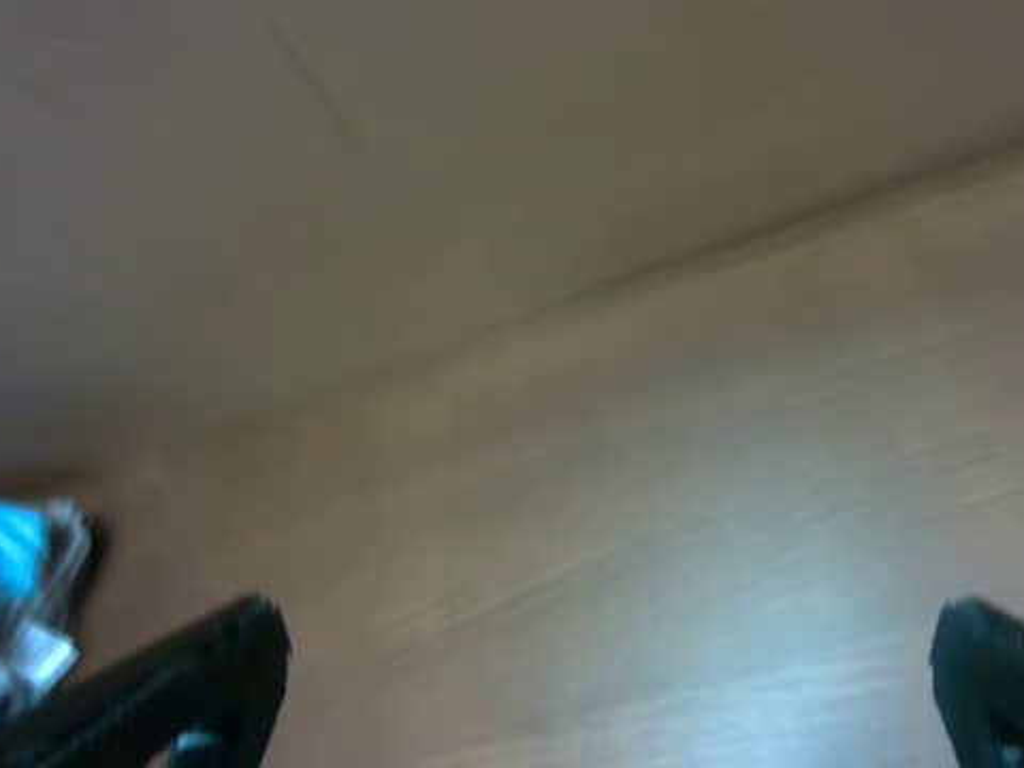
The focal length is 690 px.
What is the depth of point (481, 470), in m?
0.637
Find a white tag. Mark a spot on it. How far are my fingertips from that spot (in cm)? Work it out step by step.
Where the fingertips would meet: pixel (606, 635), depth ≈ 9.5 cm
White tag: pixel (39, 653), depth ≈ 62.9 cm
Ahead = object depth − fingertip depth = 62.9 − 9.5 = 53.4 cm
Right of the fingertips ≈ -52.2 cm
Down from the fingertips ≈ 21.6 cm
Distance = √(ahead² + right² + down²) = √(53.4² + (-52.2)² + 21.6²) = 77.7 cm
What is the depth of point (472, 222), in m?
0.577
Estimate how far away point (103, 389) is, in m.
0.648
